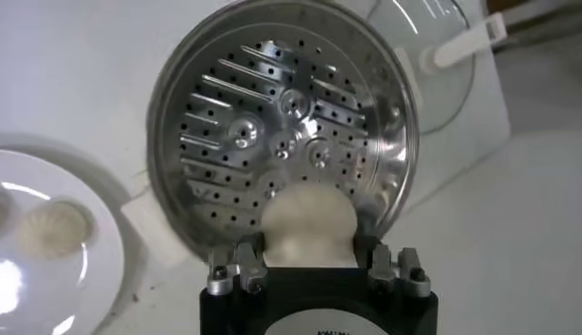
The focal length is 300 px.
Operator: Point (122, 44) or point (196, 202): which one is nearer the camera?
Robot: Point (196, 202).
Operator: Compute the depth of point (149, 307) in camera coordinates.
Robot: 48.8cm.
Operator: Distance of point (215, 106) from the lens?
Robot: 34.3cm.
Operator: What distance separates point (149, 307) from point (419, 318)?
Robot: 49.1cm.
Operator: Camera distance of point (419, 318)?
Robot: 13.1cm.
